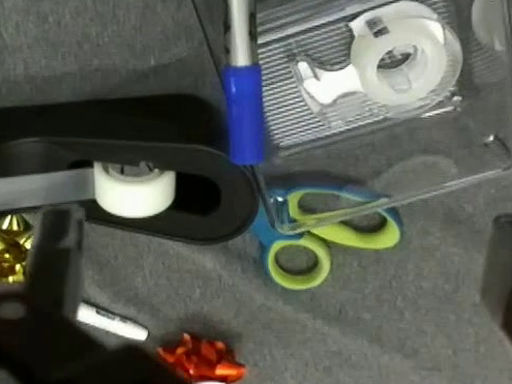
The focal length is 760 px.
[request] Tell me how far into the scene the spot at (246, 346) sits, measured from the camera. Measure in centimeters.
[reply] around 54.2 cm
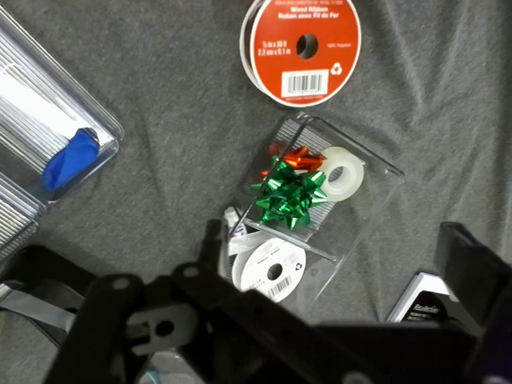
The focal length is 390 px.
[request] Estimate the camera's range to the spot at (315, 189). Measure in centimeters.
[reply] around 35.6 cm
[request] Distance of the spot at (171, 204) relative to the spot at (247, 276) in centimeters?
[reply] around 10.7 cm
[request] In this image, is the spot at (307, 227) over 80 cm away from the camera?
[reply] nope
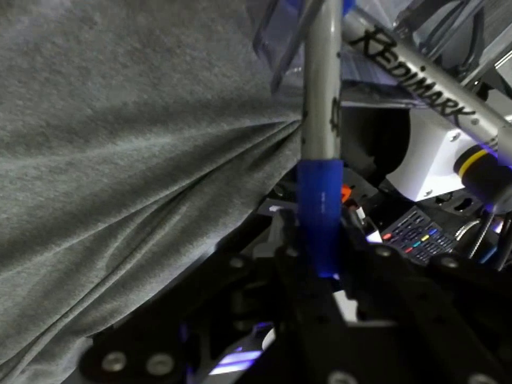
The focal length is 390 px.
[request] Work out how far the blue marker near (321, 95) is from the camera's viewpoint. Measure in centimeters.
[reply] around 14.5 cm
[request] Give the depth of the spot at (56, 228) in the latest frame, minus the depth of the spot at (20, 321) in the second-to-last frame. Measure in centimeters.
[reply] -12.5 cm
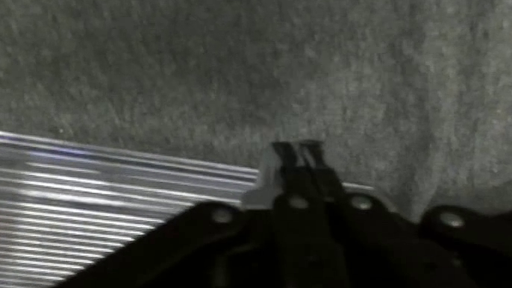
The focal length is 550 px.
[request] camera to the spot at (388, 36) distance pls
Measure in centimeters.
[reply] around 19.1 cm
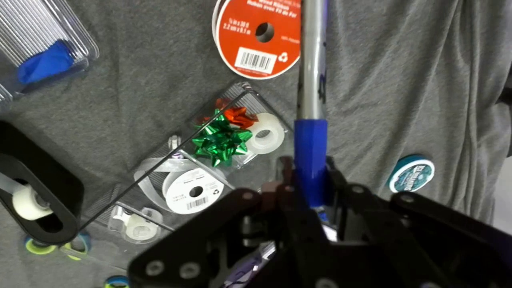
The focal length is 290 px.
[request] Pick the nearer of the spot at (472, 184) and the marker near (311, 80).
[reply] the marker near (311, 80)
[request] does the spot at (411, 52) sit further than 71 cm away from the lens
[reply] nope
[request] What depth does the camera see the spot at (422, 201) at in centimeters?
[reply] around 11.8 cm
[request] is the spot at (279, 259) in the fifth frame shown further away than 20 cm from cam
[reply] nope
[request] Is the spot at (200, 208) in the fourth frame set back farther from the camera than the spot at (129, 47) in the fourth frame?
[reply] nope
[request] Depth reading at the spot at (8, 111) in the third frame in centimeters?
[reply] around 20.3 cm
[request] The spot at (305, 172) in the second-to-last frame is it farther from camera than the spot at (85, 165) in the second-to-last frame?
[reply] nope
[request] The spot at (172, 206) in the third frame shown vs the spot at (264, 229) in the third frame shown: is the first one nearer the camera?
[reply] yep
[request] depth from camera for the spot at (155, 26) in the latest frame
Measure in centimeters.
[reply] around 29.1 cm
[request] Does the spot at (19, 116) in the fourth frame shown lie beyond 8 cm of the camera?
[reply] yep
